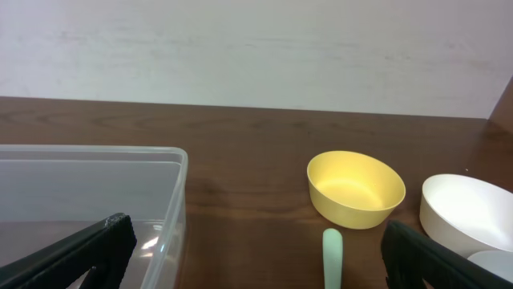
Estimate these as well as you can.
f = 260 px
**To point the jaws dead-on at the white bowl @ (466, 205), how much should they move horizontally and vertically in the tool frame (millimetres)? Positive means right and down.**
+273, +140

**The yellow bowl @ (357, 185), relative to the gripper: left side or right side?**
right

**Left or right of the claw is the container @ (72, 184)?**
left

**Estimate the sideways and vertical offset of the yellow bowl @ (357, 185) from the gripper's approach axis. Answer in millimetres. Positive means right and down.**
+150, +144

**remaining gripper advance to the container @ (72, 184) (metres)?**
0.163

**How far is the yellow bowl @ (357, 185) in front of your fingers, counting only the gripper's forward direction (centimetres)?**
25.2

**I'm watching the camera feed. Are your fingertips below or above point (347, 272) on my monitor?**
above

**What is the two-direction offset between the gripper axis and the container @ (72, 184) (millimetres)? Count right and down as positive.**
-198, +85

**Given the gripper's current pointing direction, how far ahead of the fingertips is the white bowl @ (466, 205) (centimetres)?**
20.0

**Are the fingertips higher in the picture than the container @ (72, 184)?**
no

